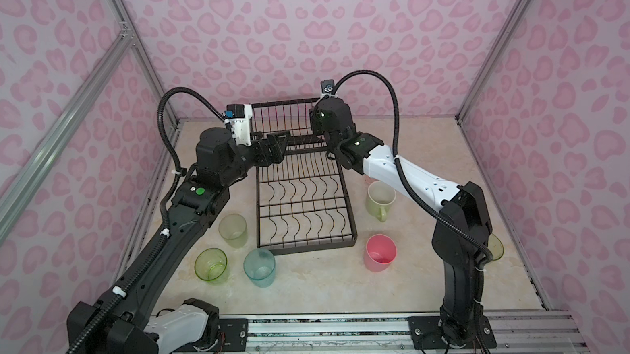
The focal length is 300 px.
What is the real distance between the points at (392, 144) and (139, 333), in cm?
51.6
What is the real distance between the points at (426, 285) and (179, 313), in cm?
63.5
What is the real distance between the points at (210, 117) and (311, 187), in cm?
54.7
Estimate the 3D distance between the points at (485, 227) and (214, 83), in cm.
96.5
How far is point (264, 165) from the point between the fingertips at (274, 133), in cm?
11.1
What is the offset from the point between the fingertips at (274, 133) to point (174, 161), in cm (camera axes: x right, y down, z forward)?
-18.1, 6.0, -15.5
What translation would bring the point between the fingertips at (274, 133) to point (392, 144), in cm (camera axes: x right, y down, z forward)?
25.1, 2.8, -12.2
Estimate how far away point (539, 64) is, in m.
0.875
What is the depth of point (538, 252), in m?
0.883
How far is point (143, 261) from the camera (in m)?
0.443
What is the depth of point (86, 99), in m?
0.731
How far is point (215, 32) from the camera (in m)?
0.979
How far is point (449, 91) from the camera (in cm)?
117.4
